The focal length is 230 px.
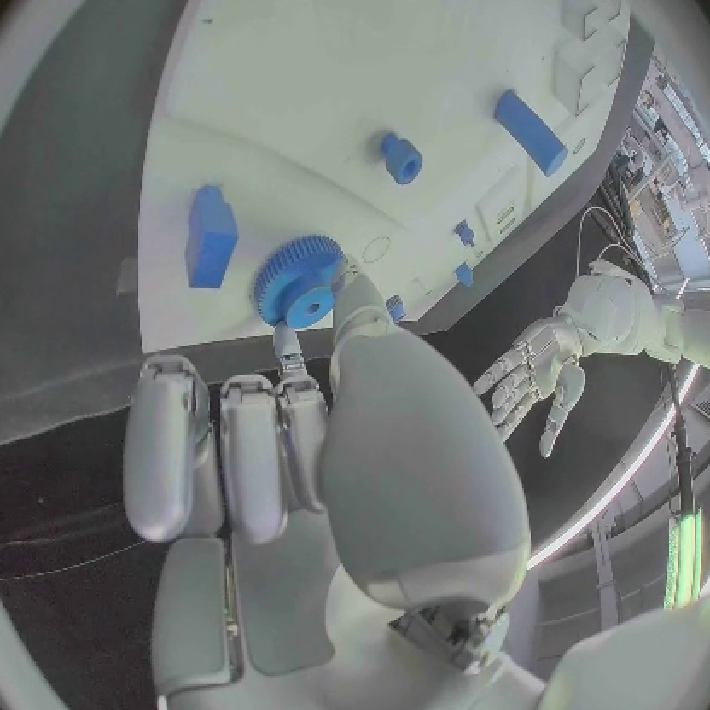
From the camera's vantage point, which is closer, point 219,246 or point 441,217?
point 219,246

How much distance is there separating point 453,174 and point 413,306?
0.224 m

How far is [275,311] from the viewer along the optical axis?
13.0 cm

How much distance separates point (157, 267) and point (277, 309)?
0.068 m

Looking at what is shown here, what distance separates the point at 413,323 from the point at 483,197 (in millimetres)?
264

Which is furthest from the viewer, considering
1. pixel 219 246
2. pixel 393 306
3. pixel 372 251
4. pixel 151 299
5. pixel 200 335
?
pixel 393 306

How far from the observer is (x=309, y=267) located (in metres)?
0.118

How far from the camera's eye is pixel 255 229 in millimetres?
95

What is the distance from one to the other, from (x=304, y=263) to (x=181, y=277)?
0.203 ft

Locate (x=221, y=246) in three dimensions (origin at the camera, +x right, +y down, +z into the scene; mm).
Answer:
(-43, -28, 64)

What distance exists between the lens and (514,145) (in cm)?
12.8

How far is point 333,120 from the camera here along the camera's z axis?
0.206 ft

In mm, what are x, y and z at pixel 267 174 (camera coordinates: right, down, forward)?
(-34, -58, 77)

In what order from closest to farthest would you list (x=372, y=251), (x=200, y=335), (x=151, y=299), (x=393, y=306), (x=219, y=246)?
1. (x=219, y=246)
2. (x=151, y=299)
3. (x=200, y=335)
4. (x=372, y=251)
5. (x=393, y=306)

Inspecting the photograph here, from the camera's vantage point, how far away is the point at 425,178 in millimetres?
109

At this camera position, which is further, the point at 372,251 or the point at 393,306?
the point at 393,306

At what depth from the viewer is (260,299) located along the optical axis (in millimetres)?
117

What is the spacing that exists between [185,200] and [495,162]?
0.667 ft

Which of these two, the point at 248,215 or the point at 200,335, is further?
the point at 200,335

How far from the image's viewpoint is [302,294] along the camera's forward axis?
120 millimetres

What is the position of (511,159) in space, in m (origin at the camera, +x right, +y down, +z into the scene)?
(0.131, -0.132, 0.142)

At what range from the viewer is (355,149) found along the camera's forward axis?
77 millimetres
